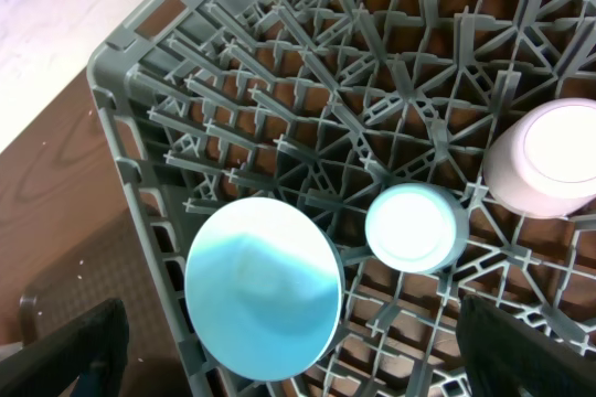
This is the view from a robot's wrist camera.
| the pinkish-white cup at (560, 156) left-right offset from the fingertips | Right 14.7 cm. |
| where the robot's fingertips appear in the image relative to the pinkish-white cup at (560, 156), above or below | Below. |
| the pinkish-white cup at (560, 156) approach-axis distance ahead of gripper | 11.9 cm. |
